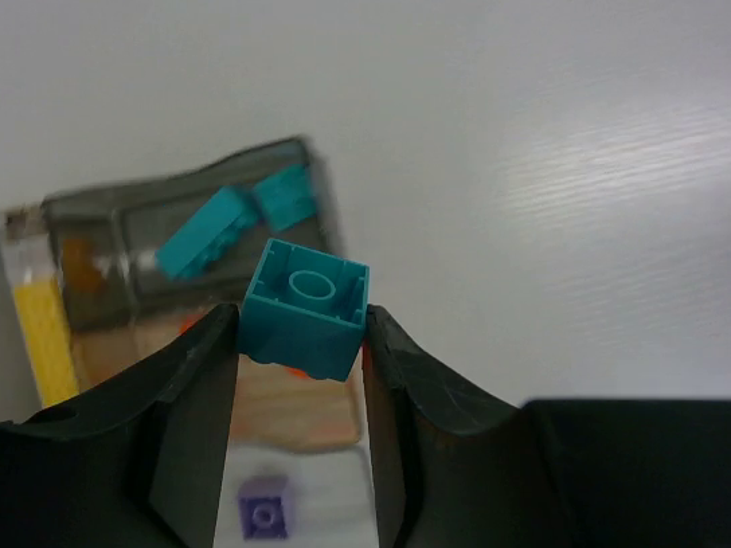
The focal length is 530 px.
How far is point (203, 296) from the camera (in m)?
0.346
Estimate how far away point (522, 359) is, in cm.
31.2
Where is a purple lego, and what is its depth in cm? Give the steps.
Location: (266, 494)
Opposite edges: (240, 508), (291, 506)
Span in the image = sqrt((291 - 240)^2 + (508 - 506)^2) = 51 px
Actual span ≈ 3.3 cm
Depth = focal length * actual span / span in the image = 530 * 3.3 / 51 = 34.3 cm
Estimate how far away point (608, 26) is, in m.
0.288
